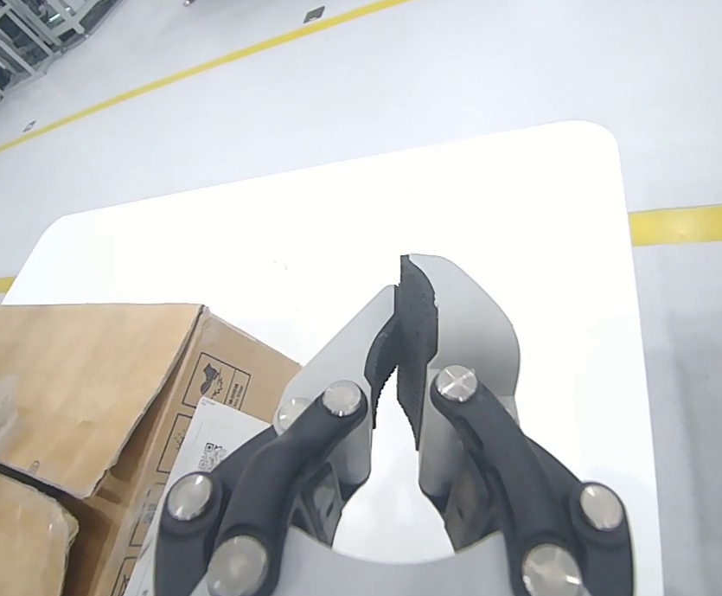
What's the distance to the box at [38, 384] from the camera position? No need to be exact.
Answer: 31 centimeters
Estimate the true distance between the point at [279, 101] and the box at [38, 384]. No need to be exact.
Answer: 186 centimeters
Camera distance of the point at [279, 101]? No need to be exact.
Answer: 189 centimeters
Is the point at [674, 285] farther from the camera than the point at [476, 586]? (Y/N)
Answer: Y
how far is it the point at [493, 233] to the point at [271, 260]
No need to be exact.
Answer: 26 centimeters
